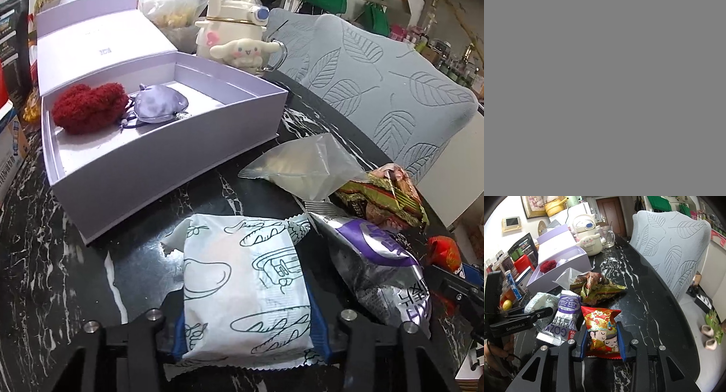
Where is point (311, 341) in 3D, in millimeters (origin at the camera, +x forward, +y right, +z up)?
(68, 27, -56)

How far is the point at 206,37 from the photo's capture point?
237 mm

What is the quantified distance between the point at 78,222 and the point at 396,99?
20.97 inches

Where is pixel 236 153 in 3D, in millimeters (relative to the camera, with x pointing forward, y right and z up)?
(207, -5, 41)

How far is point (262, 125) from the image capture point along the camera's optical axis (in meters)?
0.21

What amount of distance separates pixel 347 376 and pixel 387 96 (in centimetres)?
50.0

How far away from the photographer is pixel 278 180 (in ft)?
0.55

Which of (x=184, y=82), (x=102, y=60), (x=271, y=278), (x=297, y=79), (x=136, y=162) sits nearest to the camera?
(x=271, y=278)

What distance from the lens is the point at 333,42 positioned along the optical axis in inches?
16.36

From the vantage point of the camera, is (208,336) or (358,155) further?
(358,155)

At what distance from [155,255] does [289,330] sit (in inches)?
3.86

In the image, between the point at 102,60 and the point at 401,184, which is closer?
the point at 401,184

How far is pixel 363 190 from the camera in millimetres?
147

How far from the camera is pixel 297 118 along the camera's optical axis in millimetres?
290

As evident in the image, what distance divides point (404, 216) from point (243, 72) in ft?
0.73

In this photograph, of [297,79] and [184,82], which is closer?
[184,82]

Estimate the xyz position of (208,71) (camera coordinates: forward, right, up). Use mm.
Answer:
(268, -46, 173)

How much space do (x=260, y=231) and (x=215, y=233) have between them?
0.02m

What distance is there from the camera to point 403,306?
0.279 feet

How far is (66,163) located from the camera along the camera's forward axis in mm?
170

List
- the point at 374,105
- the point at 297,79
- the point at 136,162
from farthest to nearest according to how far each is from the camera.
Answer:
1. the point at 297,79
2. the point at 374,105
3. the point at 136,162

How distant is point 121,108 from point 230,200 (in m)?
0.17

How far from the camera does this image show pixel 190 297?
0.249ft
